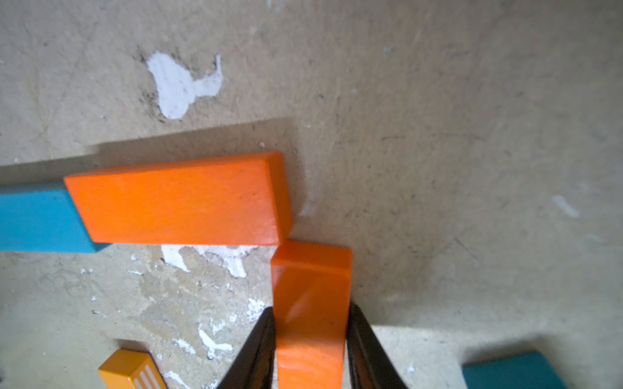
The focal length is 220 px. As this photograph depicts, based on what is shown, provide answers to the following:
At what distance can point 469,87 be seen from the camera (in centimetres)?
6.1

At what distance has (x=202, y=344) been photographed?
12.8cm

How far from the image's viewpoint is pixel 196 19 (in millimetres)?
70

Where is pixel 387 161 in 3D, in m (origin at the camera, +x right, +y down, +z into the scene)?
(0.026, -0.010, 0.072)

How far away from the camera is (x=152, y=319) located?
0.430ft

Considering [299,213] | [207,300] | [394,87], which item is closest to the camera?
[394,87]

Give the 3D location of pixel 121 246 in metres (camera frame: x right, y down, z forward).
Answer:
(-0.099, 0.026, 0.115)

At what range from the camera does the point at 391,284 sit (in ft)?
0.286

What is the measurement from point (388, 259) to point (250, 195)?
56mm

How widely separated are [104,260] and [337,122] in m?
0.146

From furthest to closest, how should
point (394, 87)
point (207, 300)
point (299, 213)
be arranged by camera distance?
point (207, 300), point (299, 213), point (394, 87)

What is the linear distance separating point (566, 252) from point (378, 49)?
84mm

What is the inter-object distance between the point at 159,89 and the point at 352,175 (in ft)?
0.252

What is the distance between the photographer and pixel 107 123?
0.091 metres

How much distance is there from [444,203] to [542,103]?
0.034 m

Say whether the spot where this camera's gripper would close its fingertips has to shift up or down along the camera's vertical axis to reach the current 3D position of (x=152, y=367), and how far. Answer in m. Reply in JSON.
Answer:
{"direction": "down", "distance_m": 0.057}

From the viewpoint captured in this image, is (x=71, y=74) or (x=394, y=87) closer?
(x=394, y=87)

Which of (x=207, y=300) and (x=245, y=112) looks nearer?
(x=245, y=112)

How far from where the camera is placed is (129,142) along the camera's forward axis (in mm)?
92

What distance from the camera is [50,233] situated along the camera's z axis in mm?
100

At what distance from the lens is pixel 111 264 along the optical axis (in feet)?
0.401

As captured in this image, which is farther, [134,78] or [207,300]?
[207,300]

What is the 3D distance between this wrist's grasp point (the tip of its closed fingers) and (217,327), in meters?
0.060

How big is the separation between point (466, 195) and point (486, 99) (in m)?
0.027

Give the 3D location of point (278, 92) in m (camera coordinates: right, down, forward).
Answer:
(-0.010, -0.031, 0.072)

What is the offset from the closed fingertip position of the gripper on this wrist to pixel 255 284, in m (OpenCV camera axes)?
(-0.026, -0.011, 0.008)

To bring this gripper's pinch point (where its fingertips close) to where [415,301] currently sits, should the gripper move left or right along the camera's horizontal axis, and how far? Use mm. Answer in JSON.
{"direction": "right", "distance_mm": 41}
